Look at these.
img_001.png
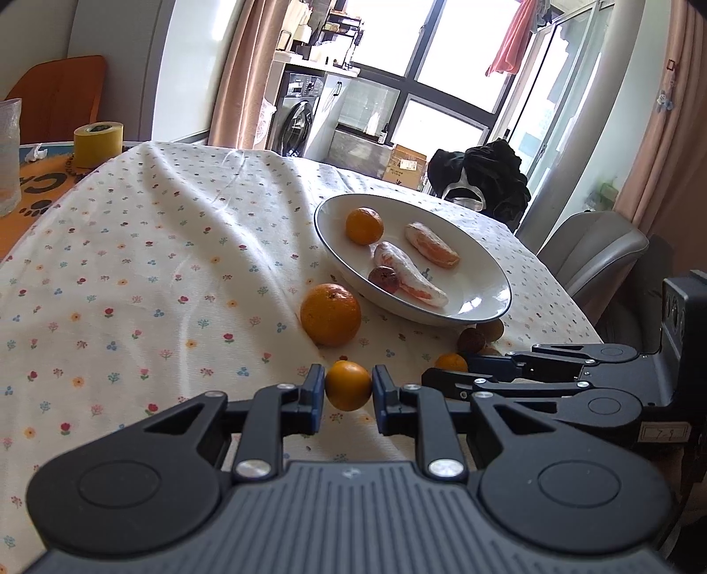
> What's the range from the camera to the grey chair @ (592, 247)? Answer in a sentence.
The distance from the camera to the grey chair @ (592, 247) is 38.9 inches.
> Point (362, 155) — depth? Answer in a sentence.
Along the camera's viewing axis, point (362, 155) is 109.6 inches out.
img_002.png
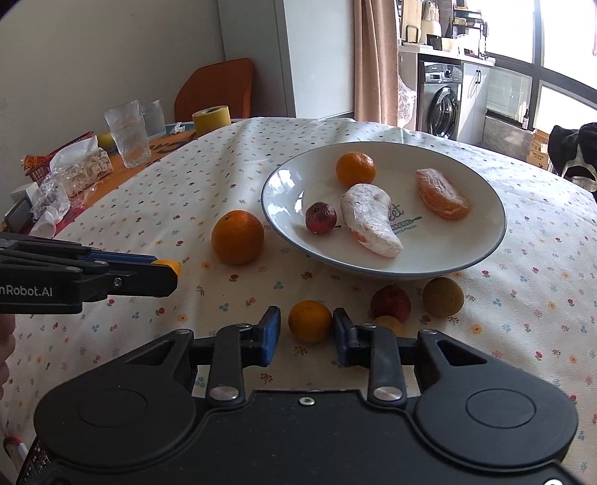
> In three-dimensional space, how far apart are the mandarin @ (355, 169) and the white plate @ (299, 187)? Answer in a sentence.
The distance of the mandarin @ (355, 169) from the white plate @ (299, 187) is about 2.3 inches.
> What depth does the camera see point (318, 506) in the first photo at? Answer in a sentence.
Point (318, 506) in the first photo sits 1.9 inches from the camera.
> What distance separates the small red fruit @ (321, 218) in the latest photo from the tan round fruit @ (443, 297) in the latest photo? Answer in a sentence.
Measured point to point, the small red fruit @ (321, 218) in the latest photo and the tan round fruit @ (443, 297) in the latest photo are 4.3 inches apart.
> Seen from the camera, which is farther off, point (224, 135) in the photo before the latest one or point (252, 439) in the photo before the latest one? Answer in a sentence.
Ranking point (224, 135) in the photo before the latest one and point (252, 439) in the photo before the latest one by depth, the farther comes out as point (224, 135) in the photo before the latest one.
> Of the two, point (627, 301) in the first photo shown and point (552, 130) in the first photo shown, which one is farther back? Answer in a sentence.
Ranking point (627, 301) in the first photo shown and point (552, 130) in the first photo shown by depth, the farther comes out as point (552, 130) in the first photo shown.
